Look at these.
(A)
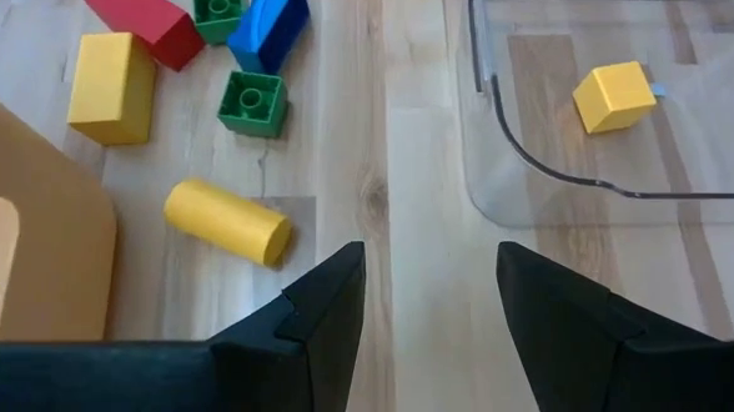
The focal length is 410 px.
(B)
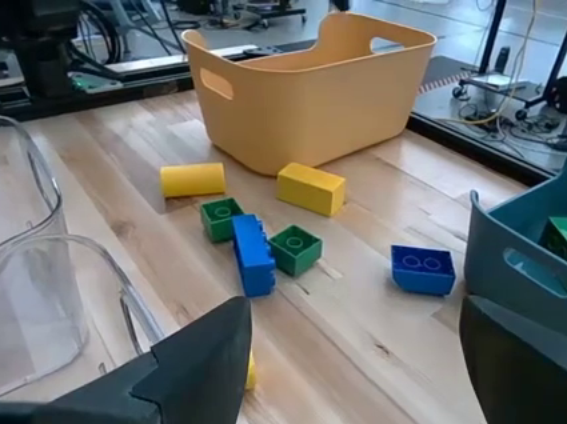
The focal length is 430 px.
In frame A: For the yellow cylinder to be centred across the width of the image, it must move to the right.
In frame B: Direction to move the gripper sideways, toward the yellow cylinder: left.
